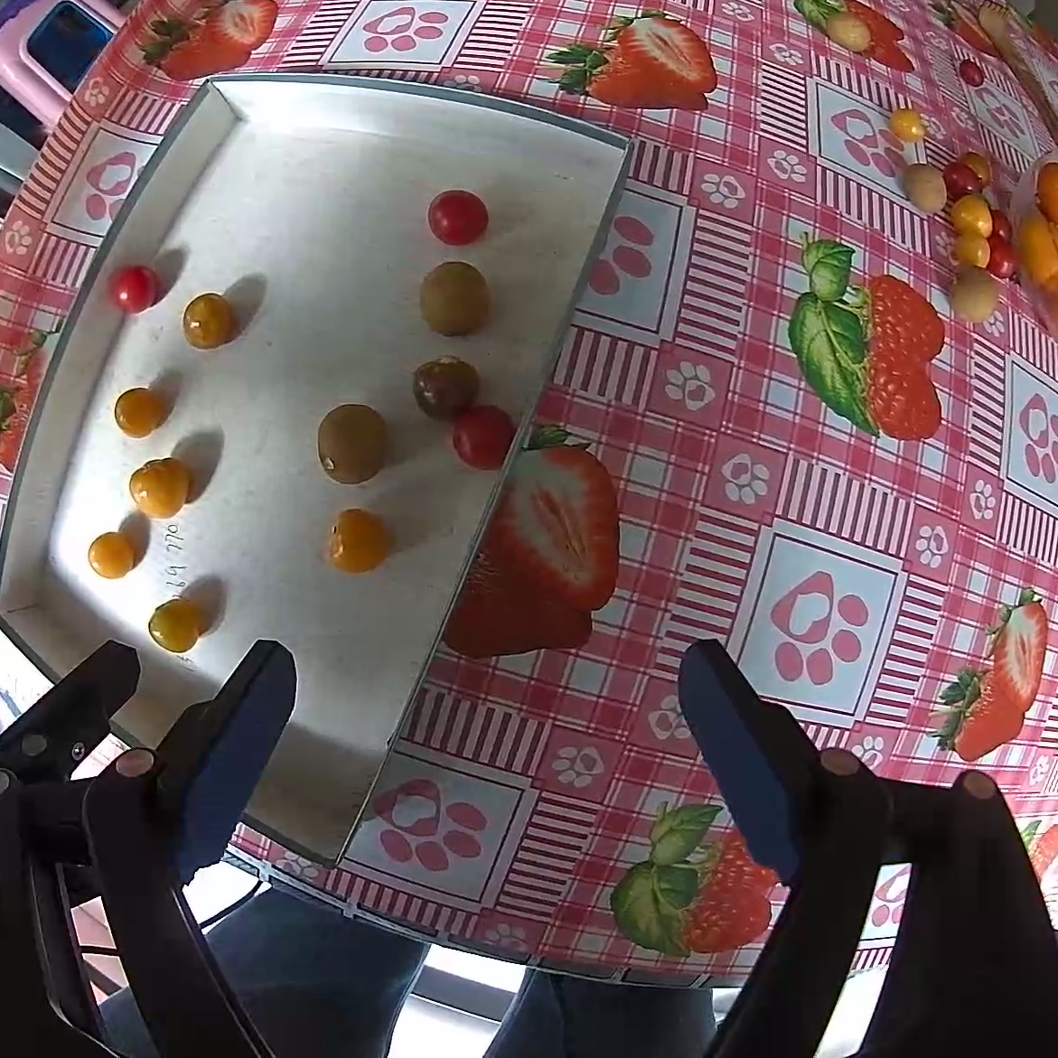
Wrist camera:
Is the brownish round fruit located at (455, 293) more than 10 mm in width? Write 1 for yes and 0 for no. 1
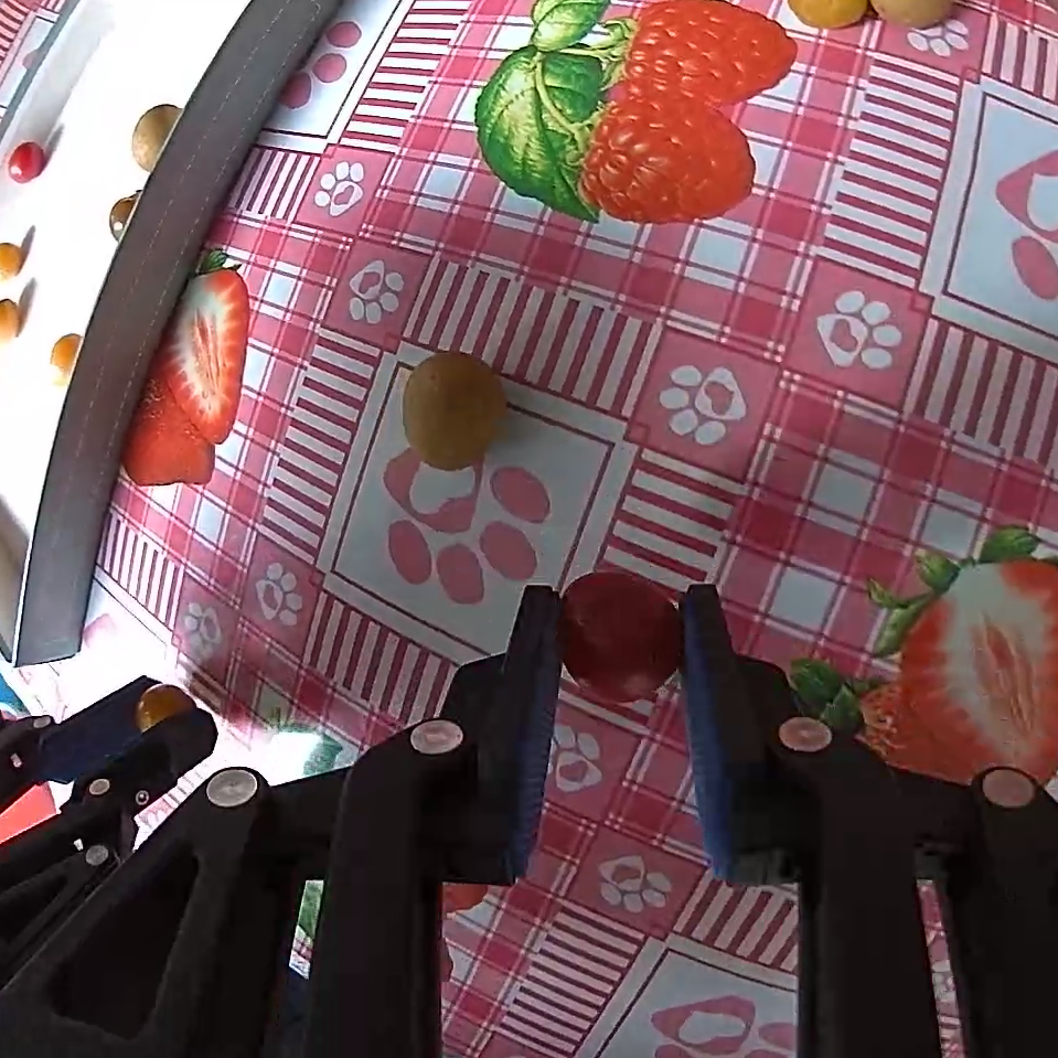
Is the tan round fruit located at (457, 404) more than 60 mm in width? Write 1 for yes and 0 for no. 0
